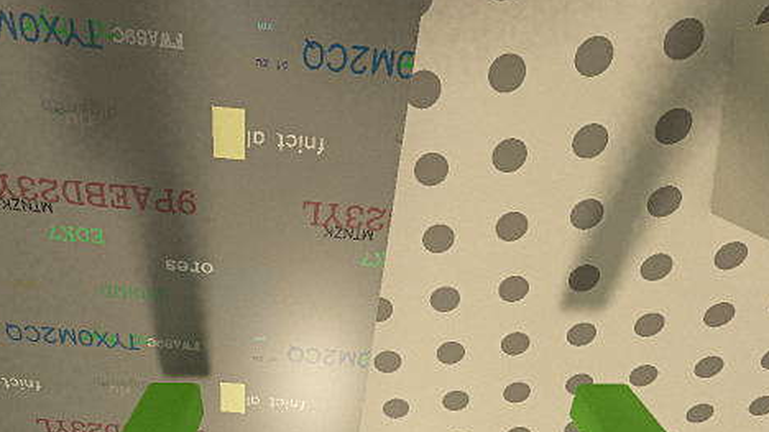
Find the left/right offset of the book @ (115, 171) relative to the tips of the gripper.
About 6.0 cm left.

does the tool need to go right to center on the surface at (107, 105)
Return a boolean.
false

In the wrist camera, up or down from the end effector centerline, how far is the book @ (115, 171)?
5.8 cm up.

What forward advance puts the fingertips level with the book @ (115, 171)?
About 0.7 cm.

